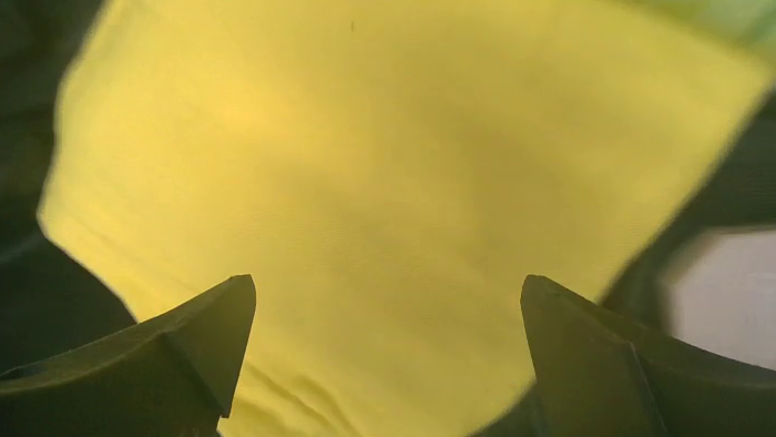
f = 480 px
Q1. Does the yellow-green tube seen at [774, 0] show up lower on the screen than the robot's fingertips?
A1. No.

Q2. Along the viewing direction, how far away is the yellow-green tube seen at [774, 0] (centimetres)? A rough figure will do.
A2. Approximately 15 centimeters.

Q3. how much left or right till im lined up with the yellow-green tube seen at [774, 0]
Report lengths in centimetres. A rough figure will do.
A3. 13 centimeters to the right.

